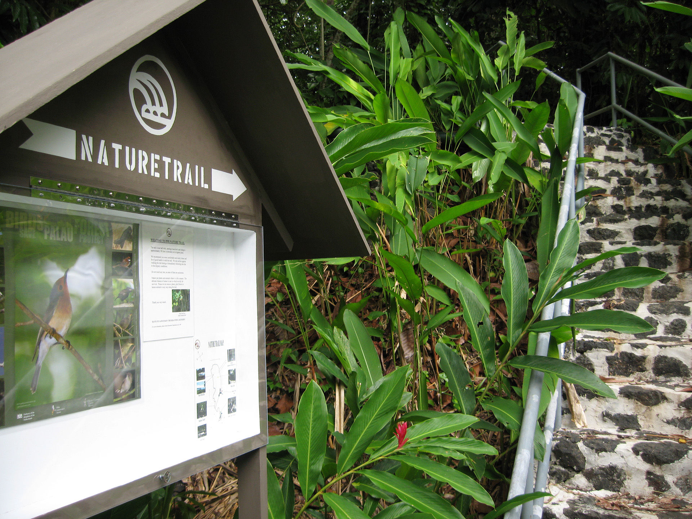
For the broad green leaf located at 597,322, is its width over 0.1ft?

yes

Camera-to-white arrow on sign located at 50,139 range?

approx. 4.1ft

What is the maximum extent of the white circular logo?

approx. 0.6ft

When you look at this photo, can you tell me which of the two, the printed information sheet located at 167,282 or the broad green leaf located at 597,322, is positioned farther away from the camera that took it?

the broad green leaf

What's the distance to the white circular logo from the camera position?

approx. 4.7ft

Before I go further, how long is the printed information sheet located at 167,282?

approx. 0.9ft

